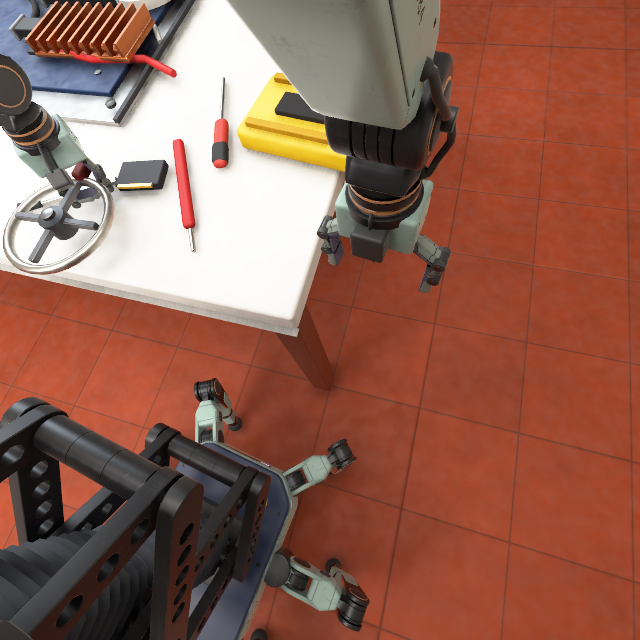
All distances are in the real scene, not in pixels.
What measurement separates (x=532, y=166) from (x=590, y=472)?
1.142m

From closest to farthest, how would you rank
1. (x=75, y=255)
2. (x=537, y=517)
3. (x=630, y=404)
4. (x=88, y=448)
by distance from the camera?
(x=88, y=448), (x=75, y=255), (x=537, y=517), (x=630, y=404)

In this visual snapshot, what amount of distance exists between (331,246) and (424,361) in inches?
35.24

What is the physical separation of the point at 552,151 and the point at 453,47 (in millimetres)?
778

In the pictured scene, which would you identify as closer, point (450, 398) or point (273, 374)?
point (450, 398)

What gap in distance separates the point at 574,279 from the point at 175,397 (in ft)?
4.813

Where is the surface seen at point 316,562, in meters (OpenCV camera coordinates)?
(-0.010, 0.703, 1.049)

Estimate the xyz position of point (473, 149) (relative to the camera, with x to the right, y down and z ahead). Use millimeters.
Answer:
(650, -722, 1532)

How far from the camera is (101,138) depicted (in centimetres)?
76.8

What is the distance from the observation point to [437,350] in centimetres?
123.3

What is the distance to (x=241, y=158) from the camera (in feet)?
2.278

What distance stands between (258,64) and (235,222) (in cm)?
41.8

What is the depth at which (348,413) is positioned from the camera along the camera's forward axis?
3.916 ft

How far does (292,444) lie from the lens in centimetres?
118.0

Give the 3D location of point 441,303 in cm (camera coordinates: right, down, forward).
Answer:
(43.5, -5.9, 129.4)

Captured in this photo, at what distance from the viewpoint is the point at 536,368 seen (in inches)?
46.08

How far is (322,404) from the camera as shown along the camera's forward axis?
1215mm

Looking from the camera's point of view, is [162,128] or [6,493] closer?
[162,128]

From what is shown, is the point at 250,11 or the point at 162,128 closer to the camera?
the point at 250,11

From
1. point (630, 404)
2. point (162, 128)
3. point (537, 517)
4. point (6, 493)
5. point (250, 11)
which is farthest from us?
point (6, 493)

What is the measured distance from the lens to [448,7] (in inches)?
74.73

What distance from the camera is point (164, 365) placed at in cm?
134.3

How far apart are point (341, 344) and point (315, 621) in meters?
0.803
